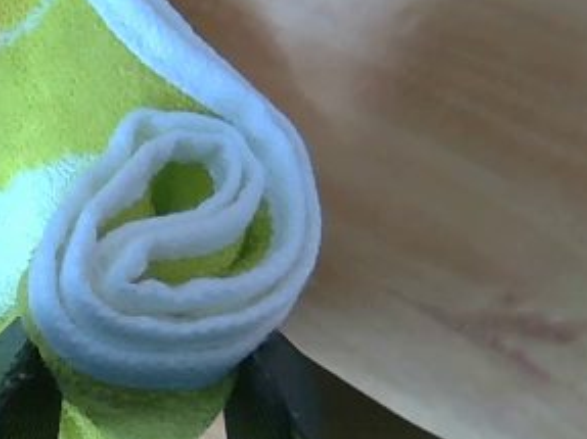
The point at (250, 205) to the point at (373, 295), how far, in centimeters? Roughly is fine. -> 3 centimeters.
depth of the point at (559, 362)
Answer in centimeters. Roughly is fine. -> 13 centimeters.
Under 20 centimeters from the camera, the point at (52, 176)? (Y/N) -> Y.
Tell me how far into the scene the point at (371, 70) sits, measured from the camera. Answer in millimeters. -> 122 millimeters.
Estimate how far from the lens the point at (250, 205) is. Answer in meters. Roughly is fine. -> 0.12 meters.
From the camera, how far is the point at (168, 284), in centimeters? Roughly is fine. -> 11 centimeters.
